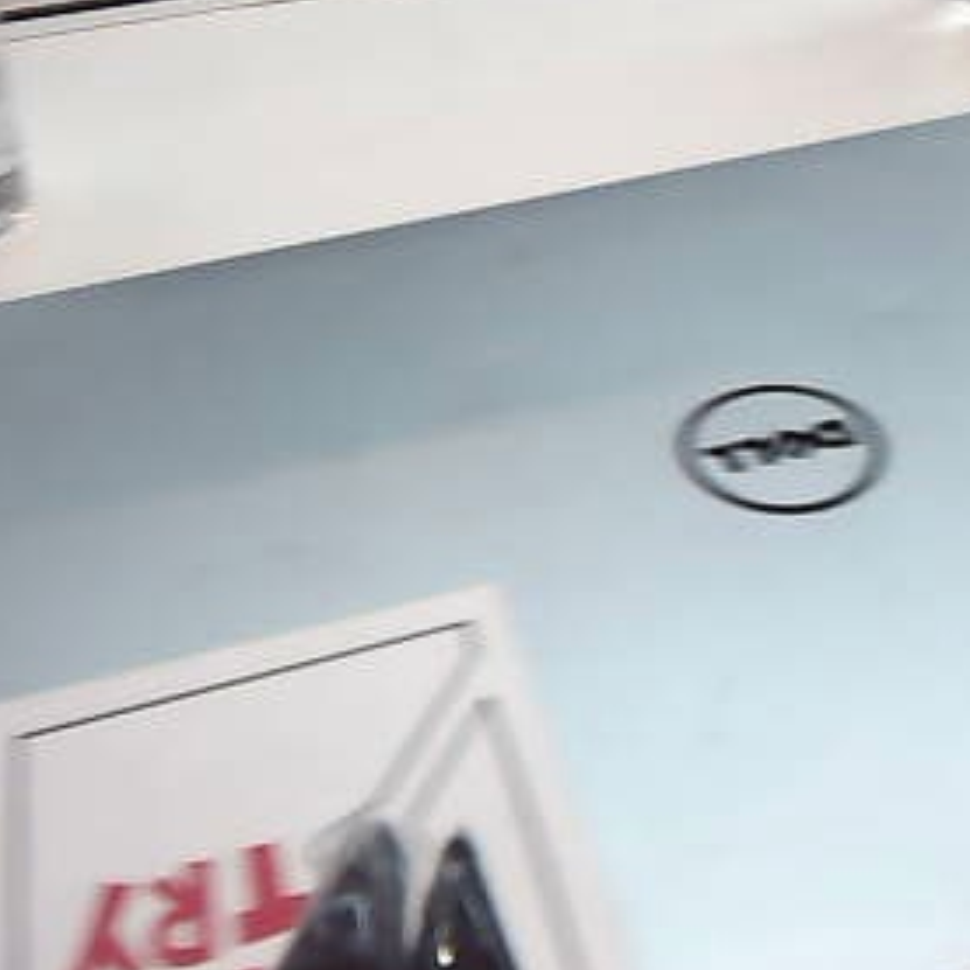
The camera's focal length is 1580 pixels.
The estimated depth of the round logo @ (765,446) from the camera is 318 mm.
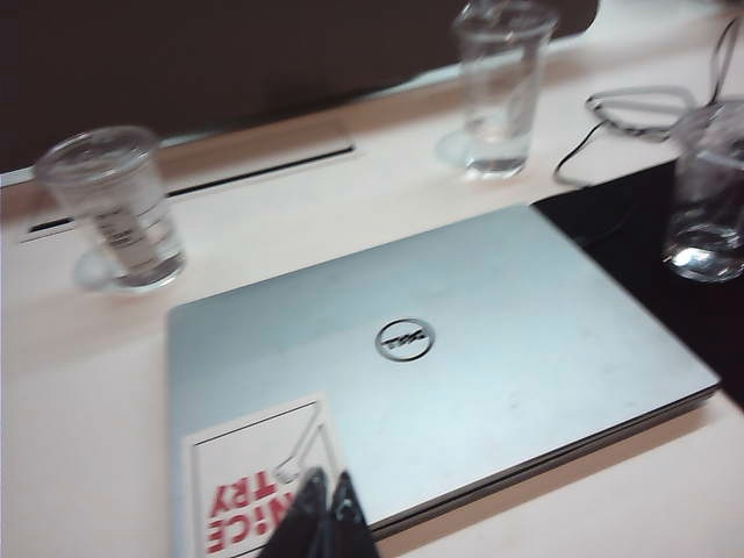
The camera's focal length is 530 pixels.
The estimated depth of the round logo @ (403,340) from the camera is 371 mm.
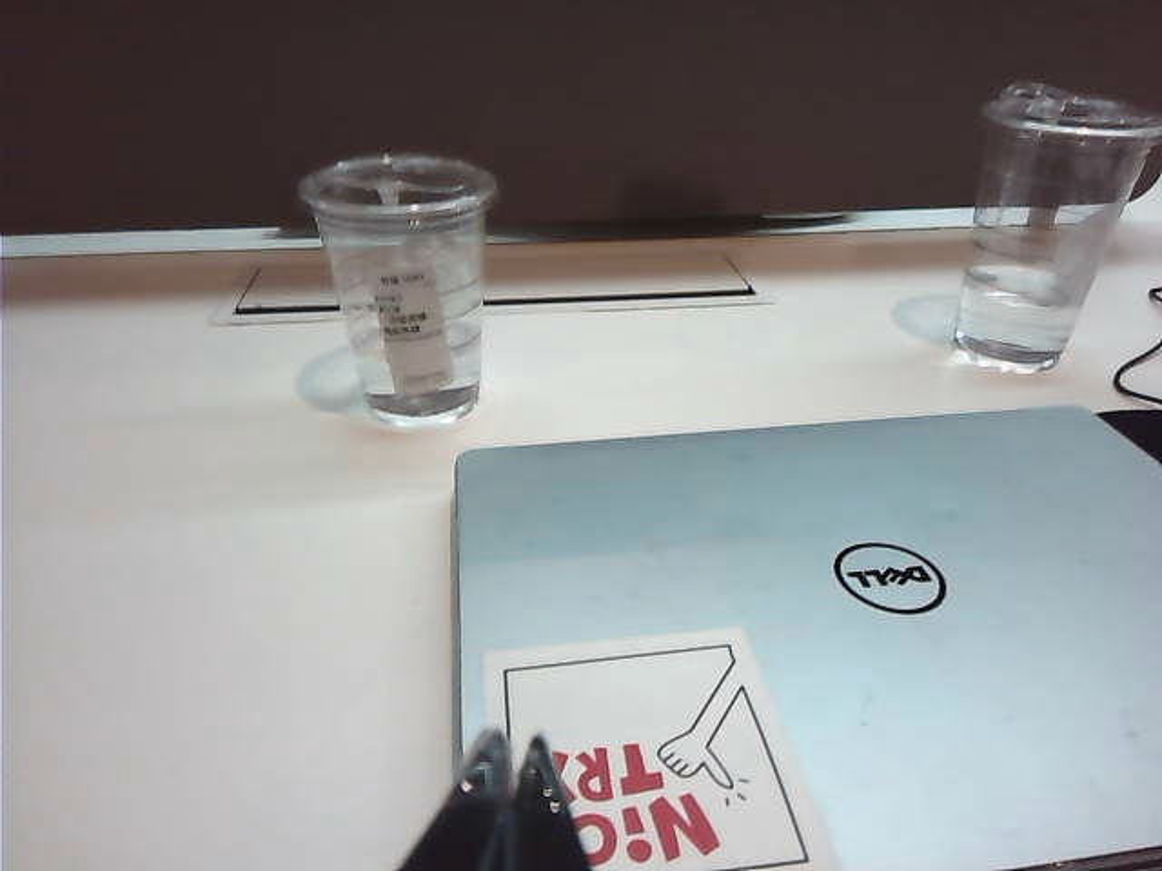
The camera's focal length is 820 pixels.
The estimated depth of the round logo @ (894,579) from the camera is 315 mm.
